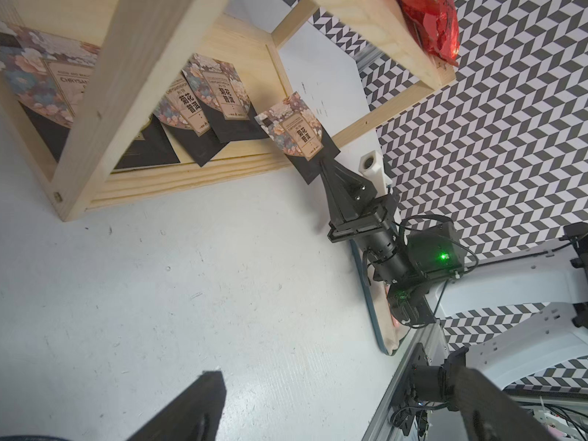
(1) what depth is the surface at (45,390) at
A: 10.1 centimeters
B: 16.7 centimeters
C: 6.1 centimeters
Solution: B
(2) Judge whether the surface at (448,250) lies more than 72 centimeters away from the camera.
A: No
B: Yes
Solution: A
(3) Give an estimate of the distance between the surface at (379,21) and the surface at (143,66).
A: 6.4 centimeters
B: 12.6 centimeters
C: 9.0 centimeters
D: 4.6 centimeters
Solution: B
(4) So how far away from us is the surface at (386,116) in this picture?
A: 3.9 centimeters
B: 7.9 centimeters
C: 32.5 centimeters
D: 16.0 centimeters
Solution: C
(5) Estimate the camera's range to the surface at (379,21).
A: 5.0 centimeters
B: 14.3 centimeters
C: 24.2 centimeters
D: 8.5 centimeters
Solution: B
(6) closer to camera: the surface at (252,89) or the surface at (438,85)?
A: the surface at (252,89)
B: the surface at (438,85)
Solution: B
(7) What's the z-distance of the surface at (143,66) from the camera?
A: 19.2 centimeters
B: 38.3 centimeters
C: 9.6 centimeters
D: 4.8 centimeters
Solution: C
